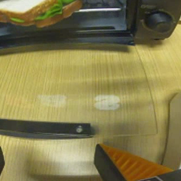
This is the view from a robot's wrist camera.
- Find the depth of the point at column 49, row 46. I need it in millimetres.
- 276 mm
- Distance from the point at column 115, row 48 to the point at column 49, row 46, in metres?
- 0.104 m
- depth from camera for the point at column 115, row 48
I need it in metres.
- 0.263 m
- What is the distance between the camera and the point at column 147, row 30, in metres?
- 0.213 m
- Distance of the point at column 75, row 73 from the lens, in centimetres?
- 24.5 cm
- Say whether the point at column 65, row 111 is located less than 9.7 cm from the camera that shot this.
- no
